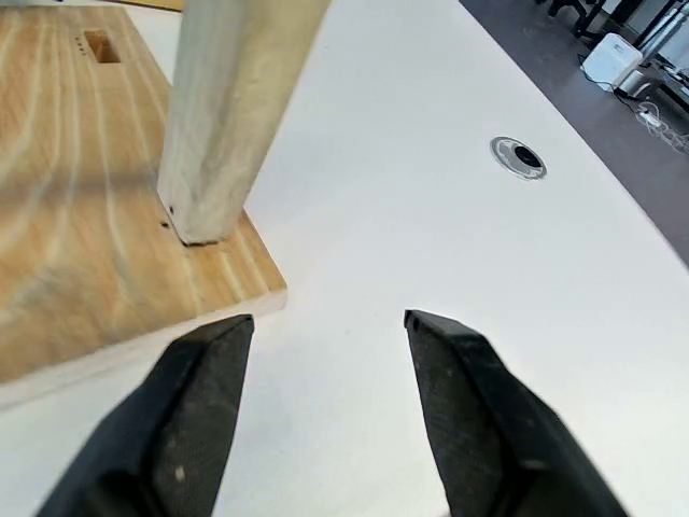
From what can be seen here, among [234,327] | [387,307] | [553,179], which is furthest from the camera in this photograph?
[553,179]

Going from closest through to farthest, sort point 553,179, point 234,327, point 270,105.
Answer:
point 234,327 < point 270,105 < point 553,179

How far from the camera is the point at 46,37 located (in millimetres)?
210

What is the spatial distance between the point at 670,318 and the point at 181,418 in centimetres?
34.7

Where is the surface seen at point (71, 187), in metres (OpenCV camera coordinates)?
(-0.128, -0.048, 0.157)

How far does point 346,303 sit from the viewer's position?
0.185 meters

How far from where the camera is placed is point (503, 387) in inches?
2.43

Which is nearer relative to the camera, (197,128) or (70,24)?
(197,128)

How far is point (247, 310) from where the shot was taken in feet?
0.520

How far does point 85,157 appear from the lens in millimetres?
168

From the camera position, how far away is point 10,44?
7.79 inches

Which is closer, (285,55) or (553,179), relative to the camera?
(285,55)

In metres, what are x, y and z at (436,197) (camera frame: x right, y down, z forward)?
(0.076, -0.070, 0.253)

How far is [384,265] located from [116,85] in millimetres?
200

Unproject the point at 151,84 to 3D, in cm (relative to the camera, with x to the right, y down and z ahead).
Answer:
(-12.0, -13.1, 21.1)

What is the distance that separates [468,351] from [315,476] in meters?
0.105

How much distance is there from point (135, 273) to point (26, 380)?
0.054 metres

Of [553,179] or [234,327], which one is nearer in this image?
[234,327]

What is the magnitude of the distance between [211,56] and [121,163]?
0.331ft

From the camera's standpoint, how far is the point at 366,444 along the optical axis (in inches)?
5.94

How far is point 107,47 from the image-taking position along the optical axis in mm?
223

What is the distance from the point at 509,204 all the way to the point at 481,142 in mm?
75

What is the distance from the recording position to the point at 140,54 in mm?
225
